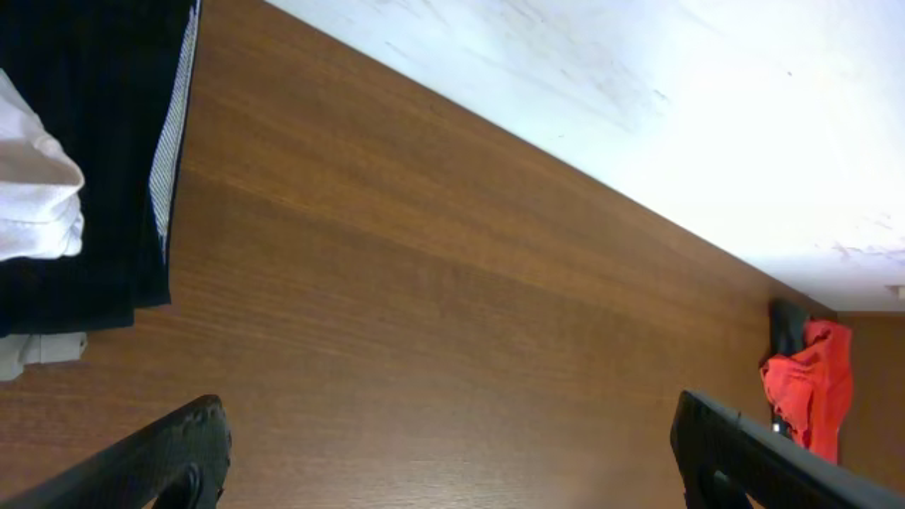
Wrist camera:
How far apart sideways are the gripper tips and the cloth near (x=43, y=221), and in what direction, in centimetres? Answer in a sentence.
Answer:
The lateral offset of the cloth near (x=43, y=221) from the gripper fingertips is 19.0 cm to the left.
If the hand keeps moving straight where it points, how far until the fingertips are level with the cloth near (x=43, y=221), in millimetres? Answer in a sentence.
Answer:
The along-axis distance from the fingertips to the cloth near (x=43, y=221) works out to 124 mm.
